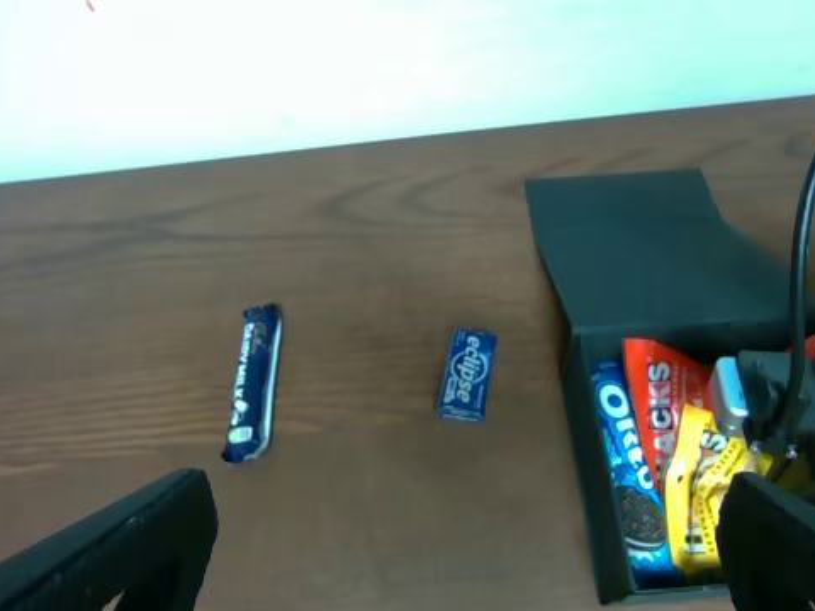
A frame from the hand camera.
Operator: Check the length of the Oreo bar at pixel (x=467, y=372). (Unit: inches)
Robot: ~3.1 in
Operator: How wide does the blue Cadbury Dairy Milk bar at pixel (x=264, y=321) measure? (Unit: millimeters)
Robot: ~34 mm
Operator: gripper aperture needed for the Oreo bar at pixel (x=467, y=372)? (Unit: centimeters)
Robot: ~3.8 cm
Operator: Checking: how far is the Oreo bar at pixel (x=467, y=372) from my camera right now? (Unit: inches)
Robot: ~18.3 in
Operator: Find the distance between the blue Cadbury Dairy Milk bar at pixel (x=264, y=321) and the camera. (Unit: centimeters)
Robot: ~49.7 cm
